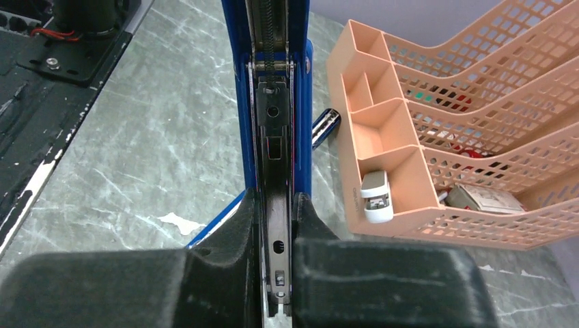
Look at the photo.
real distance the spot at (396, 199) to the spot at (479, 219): 10 cm
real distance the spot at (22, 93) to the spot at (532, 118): 66 cm
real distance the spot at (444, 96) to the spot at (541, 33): 15 cm
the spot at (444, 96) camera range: 51 cm
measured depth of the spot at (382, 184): 31 cm
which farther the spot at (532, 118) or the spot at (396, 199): the spot at (532, 118)
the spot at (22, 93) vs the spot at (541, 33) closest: the spot at (22, 93)
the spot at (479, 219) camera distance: 34 cm
